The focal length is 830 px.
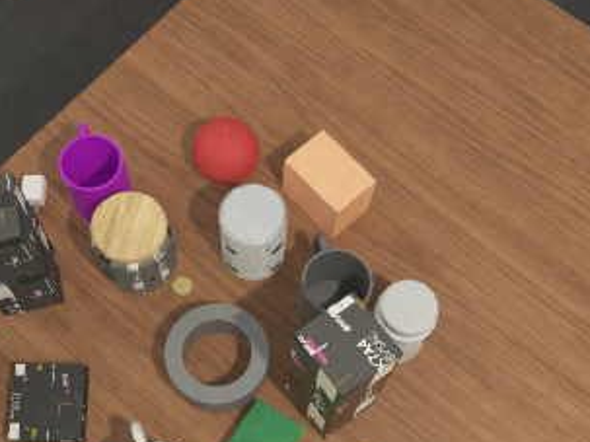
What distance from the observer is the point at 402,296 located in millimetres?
860

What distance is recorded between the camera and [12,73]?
181.3 cm

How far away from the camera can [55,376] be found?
88.9 centimetres

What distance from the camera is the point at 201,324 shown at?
90.5 cm

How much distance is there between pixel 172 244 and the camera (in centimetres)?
92.5

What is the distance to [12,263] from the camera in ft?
2.720

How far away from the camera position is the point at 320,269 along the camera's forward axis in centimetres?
93.9

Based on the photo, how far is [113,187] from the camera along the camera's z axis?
933 millimetres
